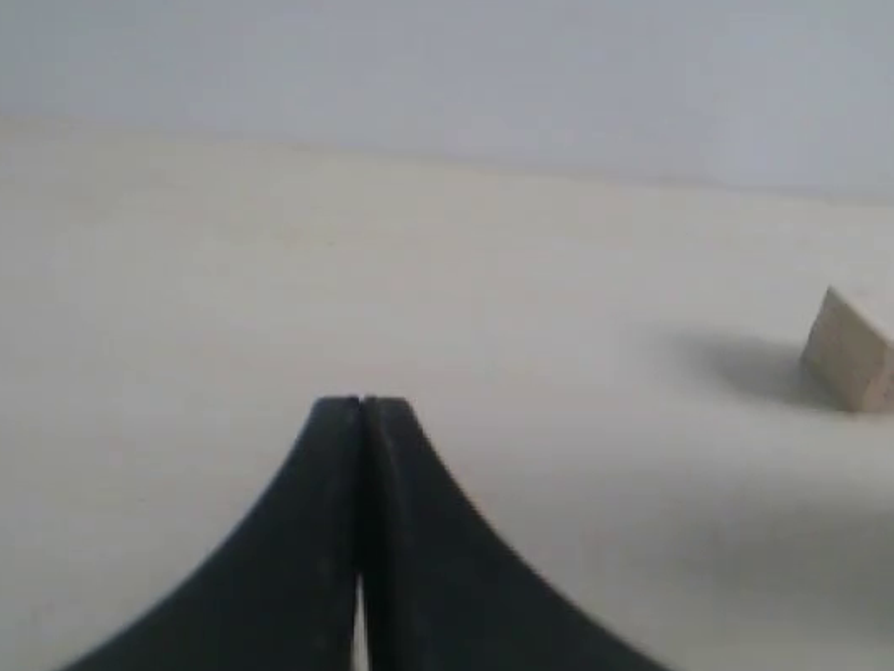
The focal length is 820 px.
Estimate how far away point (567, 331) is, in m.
0.500
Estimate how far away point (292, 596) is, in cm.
6.9
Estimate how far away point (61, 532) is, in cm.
34.7
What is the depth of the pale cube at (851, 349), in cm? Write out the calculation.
True size ≈ 6.6 cm
Edges: (851, 292), (851, 411)
Size in pixels = 411 - 292 = 119 px
Depth = focal length × true size / size in pixels = 820 × 6.6 / 119 = 45.5 cm
